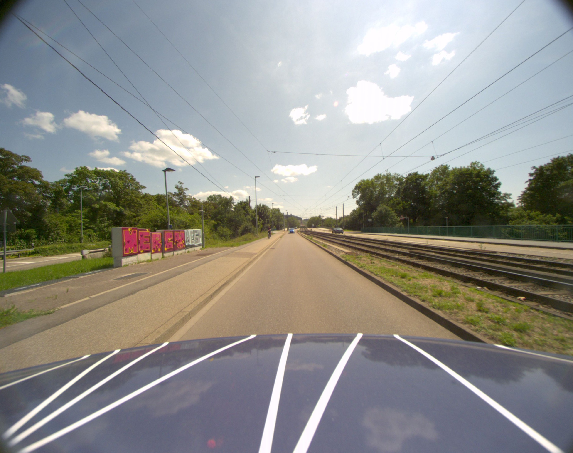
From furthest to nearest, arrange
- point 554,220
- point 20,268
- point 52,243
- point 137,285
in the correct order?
point 554,220
point 52,243
point 20,268
point 137,285

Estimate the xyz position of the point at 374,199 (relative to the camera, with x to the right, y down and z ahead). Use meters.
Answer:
(24.91, -7.44, 58.00)

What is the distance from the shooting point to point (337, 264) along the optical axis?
894cm

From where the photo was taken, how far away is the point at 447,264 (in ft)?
26.4

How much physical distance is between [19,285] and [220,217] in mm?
39839

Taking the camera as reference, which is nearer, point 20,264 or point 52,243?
point 20,264

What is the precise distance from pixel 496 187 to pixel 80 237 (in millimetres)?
71610

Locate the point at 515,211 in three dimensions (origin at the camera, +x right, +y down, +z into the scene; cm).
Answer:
(4823, -312, 4259)

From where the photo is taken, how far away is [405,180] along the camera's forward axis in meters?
59.6

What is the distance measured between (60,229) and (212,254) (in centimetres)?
2639

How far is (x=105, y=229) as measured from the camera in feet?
111

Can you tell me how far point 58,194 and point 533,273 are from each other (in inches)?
1465

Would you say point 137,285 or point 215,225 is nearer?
point 137,285

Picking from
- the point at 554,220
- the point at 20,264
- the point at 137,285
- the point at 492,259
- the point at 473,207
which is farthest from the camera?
the point at 473,207

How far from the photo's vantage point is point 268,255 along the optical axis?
42.9 ft

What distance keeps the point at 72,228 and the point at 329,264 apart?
1425 inches

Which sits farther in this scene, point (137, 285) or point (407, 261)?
point (407, 261)

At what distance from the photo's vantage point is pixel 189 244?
42.0 feet

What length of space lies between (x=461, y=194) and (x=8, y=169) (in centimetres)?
6660

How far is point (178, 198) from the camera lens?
1317 inches

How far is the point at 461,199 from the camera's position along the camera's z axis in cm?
4267

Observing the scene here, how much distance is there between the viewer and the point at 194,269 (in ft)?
25.4

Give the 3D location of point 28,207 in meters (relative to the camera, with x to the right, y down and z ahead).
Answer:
(-25.87, -1.89, 21.33)
